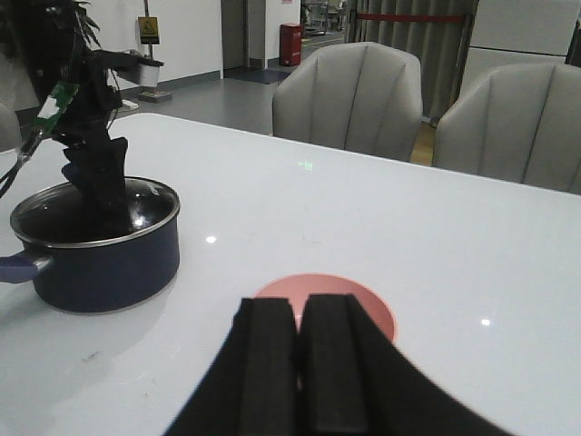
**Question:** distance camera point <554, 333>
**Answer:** 47.8 centimeters

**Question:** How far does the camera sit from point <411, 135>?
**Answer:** 127.2 centimeters

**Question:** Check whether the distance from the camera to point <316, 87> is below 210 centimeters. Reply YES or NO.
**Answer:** YES

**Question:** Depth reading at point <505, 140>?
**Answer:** 121.9 centimeters

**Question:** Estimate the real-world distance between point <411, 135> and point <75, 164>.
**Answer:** 100.8 centimeters

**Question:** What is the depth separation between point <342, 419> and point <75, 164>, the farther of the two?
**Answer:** 37.6 centimeters

